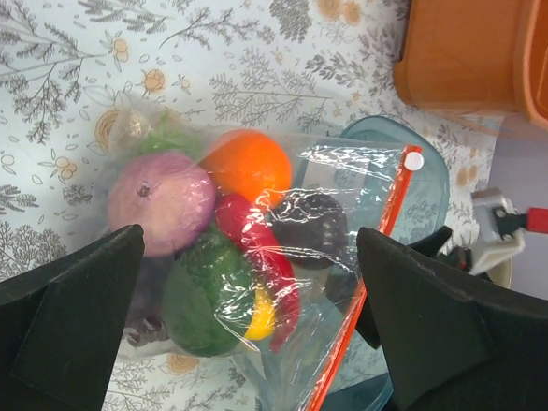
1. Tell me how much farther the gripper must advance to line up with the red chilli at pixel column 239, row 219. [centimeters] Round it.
About 7 centimetres
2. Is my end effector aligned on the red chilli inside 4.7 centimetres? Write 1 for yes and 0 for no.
0
